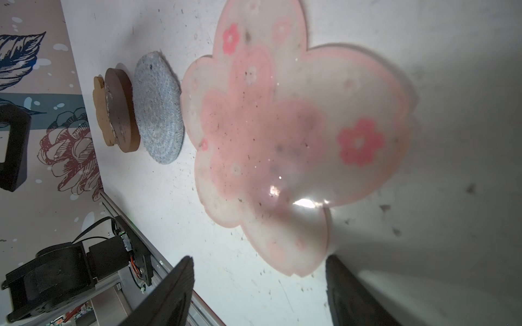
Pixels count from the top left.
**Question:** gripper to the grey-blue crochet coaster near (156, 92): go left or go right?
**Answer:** left

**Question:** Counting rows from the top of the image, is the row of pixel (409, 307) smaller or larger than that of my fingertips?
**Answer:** larger

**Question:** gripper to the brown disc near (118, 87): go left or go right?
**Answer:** left

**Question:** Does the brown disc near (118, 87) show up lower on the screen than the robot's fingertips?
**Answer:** no

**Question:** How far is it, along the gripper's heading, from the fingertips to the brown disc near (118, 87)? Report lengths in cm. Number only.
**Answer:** 19

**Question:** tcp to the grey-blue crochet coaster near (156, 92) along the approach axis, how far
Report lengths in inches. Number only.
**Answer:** 5

